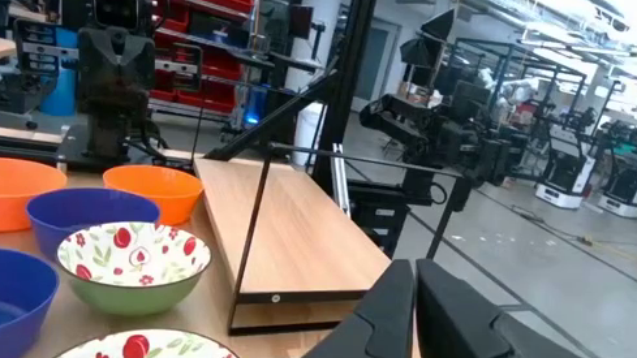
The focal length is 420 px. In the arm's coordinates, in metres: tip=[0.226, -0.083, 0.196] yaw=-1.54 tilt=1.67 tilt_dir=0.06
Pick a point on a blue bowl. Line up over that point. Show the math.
Blue bowl: pixel (7, 281)
Spot straight below the gripper: below the image
Offset right in the image ~ -0.277 m
Offset up in the image ~ 0.208 m
Image right, in the arm's axes = (cos(yaw), sin(yaw)) = (cos(-1.54), sin(-1.54)) = (0.031, -1.000)
Image up, in the arm's axes = (-sin(yaw), cos(yaw)) = (1.000, 0.031)
Move = offset right * image right + offset up * image up = -0.277 * (0.031, -1.000) + 0.208 * (1.000, 0.031) = (0.199, 0.283) m
Target = tip + move = (0.226, -0.083) + (0.199, 0.283) = (0.425, 0.200) m
Distance to move = sqrt(0.199**2 + 0.283**2) = 0.346 m
Lined up to begin with (within 0.02 m)? 0.346 >= 0.02, so no
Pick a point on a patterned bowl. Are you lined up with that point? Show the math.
Patterned bowl: pixel (134, 263)
Spot straight below the gripper: below the image
Offset right in the image ~ -0.209 m
Offset up in the image ~ 0.271 m
Image right, in the arm's axes = (cos(yaw), sin(yaw)) = (cos(-1.54), sin(-1.54)) = (0.031, -1.000)
Image up, in the arm's axes = (-sin(yaw), cos(yaw)) = (1.000, 0.031)
Move = offset right * image right + offset up * image up = -0.209 * (0.031, -1.000) + 0.271 * (1.000, 0.031) = (0.265, 0.217) m
Target = tip + move = (0.226, -0.083) + (0.265, 0.217) = (0.491, 0.134) m
Distance to move = sqrt(0.265**2 + 0.217**2) = 0.343 m
Lined up (within 0.02 m)? 0.343 >= 0.02, so no
